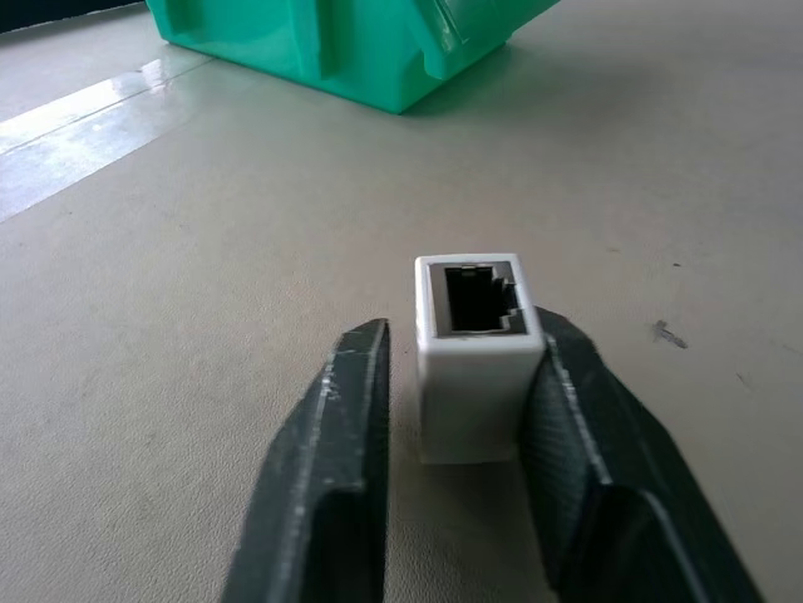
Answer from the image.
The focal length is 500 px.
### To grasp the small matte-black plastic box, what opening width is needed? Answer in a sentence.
The camera can't see the small matte-black plastic box from here.

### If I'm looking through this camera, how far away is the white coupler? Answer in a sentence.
It's 8 cm away.

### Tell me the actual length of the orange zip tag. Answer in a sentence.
I don't see any orange zip tag in this image.

